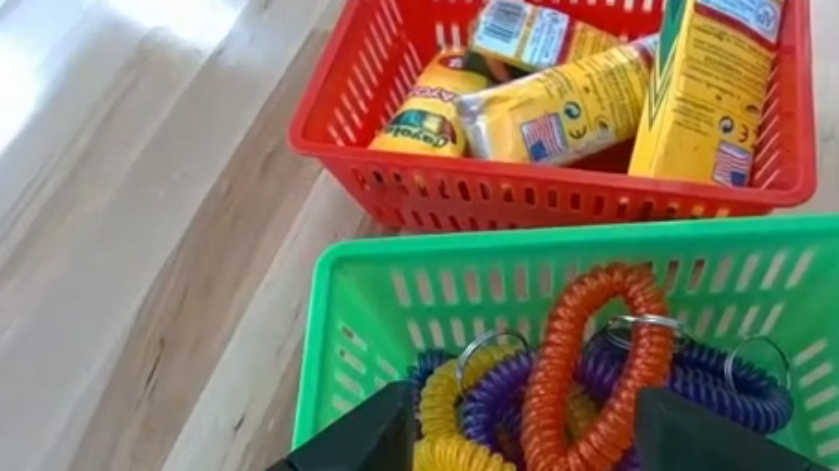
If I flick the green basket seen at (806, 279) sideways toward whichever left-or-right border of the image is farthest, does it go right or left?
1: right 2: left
2: left
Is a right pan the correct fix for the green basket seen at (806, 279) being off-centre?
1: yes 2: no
1: yes
